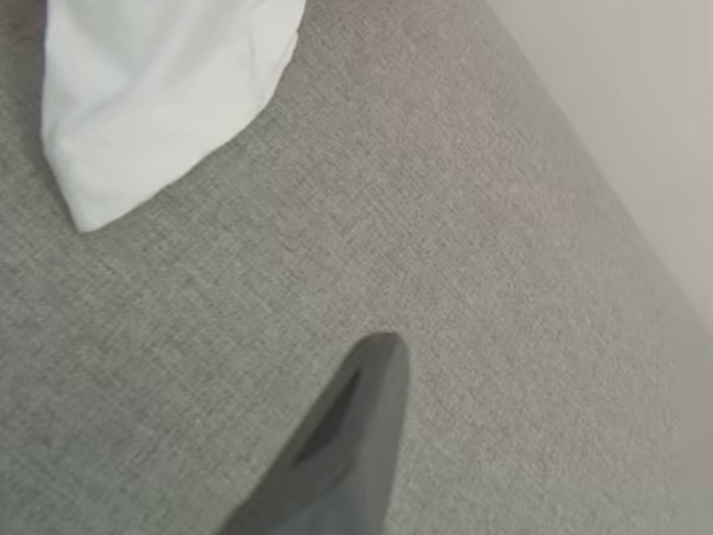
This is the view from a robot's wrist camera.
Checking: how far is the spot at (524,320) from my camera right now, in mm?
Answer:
286mm
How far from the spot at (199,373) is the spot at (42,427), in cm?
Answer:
3.5cm
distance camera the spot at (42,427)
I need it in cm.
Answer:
16.6cm
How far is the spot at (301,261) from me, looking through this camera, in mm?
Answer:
223mm
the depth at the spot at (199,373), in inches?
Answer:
7.5in
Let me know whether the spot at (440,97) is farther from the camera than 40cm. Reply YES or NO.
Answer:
NO
